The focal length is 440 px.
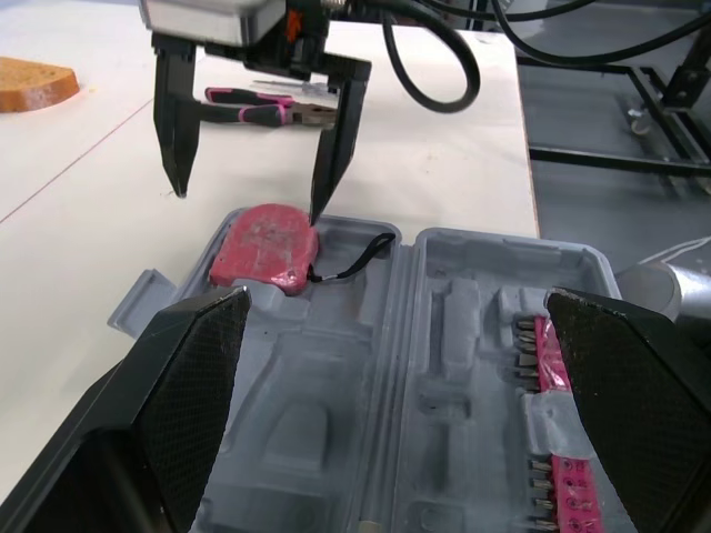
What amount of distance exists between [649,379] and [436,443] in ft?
0.471

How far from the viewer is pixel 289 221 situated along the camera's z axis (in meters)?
0.284

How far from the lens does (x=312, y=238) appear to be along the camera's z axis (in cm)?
28.0

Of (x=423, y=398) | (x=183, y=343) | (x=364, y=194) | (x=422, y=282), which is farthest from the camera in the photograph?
(x=364, y=194)

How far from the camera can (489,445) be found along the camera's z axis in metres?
0.197

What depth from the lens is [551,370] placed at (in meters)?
0.217

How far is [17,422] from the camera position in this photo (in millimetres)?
210

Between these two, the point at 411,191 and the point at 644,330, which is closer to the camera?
the point at 644,330

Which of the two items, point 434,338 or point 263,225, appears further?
point 263,225

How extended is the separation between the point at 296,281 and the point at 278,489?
11.4cm

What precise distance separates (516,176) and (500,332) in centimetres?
18.1

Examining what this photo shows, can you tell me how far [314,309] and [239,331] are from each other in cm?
15.3

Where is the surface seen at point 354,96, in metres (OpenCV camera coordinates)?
(-0.002, -0.082, 0.210)

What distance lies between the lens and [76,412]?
0.192 ft

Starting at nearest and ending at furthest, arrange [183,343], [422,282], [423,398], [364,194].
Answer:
[183,343] → [423,398] → [422,282] → [364,194]

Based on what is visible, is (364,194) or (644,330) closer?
(644,330)

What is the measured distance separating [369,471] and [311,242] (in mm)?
142

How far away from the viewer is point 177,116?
0.697 feet

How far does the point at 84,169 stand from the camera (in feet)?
1.219

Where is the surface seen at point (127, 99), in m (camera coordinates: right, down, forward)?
(-0.250, -0.181, 0.467)

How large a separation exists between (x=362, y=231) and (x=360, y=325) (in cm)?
7.7

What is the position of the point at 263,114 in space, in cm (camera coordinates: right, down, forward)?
(-9.0, -14.5, 41.5)

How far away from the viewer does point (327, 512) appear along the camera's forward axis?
17.4cm
